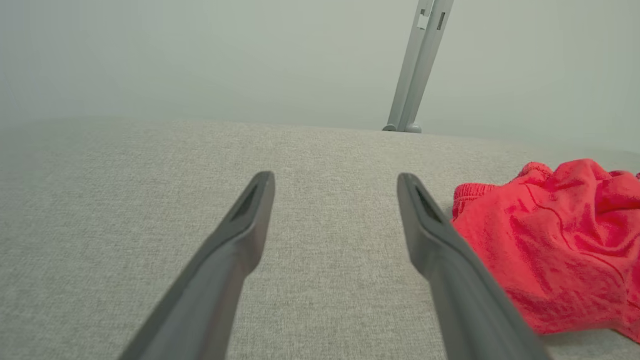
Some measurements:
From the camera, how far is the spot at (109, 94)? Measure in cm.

65.5 centimeters

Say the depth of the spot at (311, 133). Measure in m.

0.408 meters

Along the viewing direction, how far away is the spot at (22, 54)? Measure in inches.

23.2 inches

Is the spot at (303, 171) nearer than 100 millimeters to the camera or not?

no

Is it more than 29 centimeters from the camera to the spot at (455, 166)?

yes

